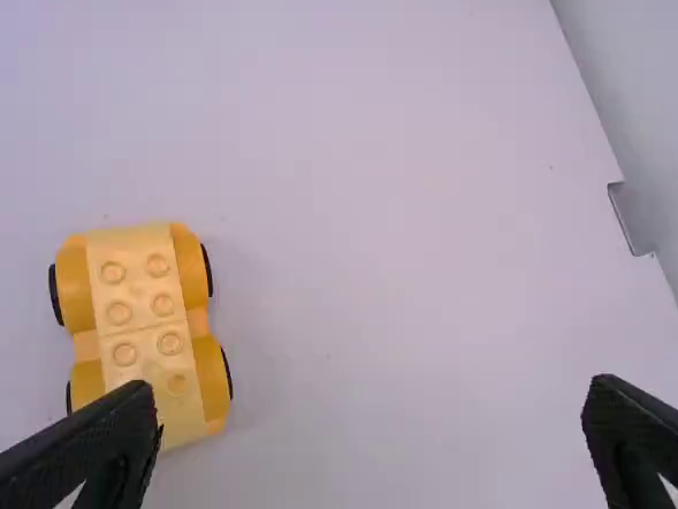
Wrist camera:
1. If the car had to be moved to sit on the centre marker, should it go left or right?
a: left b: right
b
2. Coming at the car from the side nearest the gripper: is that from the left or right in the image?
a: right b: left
a
